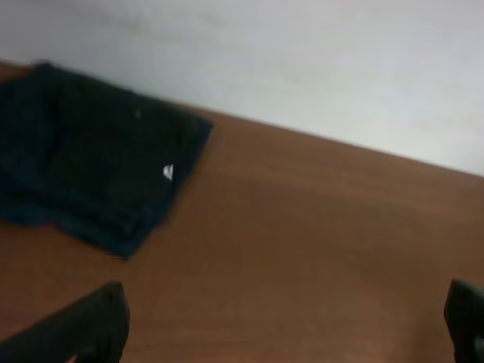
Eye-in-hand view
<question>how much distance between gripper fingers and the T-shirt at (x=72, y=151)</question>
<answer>0.422 m.</answer>
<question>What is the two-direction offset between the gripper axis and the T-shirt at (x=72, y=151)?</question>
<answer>Left: 0.274 m, down: 0.073 m.</answer>
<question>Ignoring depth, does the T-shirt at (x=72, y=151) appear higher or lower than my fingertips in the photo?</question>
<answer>Higher.</answer>
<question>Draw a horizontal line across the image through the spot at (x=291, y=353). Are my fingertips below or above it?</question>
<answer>Above.</answer>
